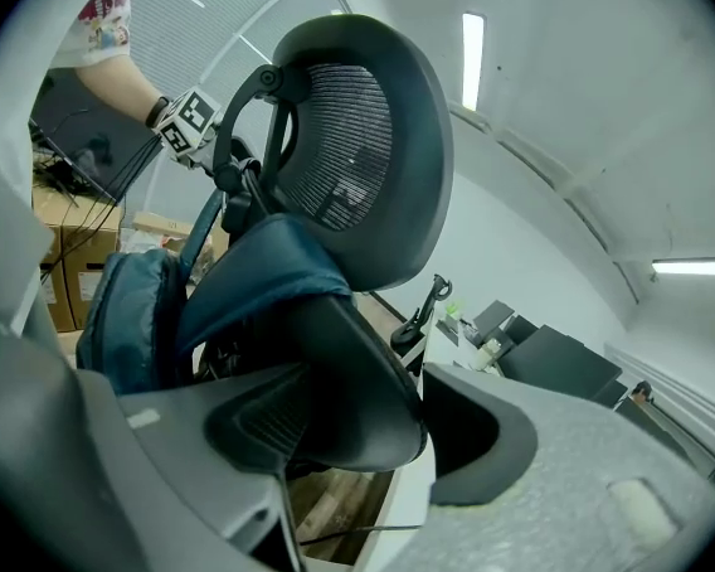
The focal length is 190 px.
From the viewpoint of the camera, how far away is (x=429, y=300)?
4.389ft

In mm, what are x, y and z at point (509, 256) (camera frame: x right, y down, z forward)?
(2089, -377, 2167)

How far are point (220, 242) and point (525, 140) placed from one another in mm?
3099

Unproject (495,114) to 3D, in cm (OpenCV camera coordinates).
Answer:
(184.7, -228.9, 160.1)

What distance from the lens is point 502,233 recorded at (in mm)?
2164

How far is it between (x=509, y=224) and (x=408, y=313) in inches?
78.90

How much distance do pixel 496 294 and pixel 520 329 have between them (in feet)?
4.253

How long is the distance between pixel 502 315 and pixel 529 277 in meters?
1.609

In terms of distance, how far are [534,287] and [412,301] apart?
1.827 m

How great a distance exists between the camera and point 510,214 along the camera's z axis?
2.084 metres

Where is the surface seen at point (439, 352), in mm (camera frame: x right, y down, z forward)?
(399, 329, 867)

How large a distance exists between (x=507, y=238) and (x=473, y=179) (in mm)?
980

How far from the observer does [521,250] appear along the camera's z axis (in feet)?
6.828

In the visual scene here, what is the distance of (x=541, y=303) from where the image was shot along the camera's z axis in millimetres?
2037

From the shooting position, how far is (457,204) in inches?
93.23

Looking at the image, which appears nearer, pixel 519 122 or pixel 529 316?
pixel 519 122

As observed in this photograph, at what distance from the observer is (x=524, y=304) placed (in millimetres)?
2155

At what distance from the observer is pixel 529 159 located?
1839 millimetres

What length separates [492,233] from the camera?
2224 millimetres
